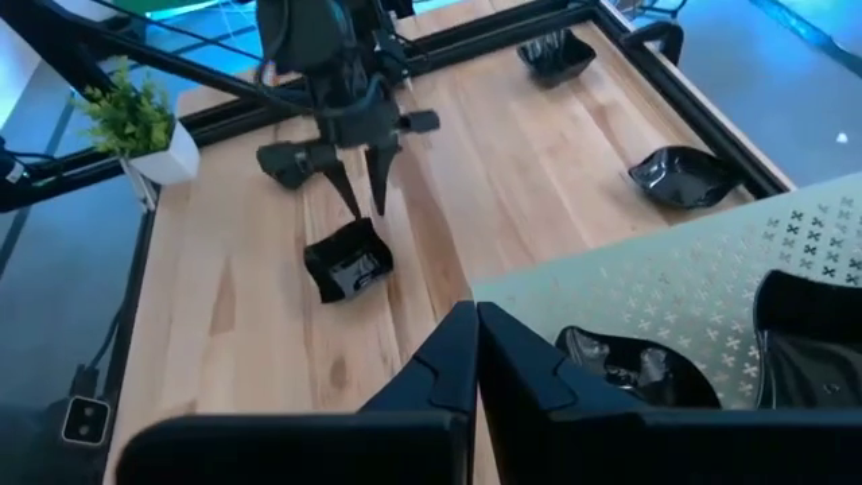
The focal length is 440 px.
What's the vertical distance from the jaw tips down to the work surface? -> 31.2 cm
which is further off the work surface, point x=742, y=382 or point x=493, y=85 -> Point x=742, y=382
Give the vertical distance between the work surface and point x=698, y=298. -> 15.5 cm
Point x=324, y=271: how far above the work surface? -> 2.6 cm
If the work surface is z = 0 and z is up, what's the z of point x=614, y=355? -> 17.9 cm
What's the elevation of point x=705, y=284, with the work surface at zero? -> 15.5 cm
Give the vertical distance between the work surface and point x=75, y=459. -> 2.4 cm
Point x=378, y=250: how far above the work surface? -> 2.2 cm
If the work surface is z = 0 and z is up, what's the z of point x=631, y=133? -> 0.0 cm
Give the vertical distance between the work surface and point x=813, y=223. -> 15.5 cm
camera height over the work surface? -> 41.4 cm
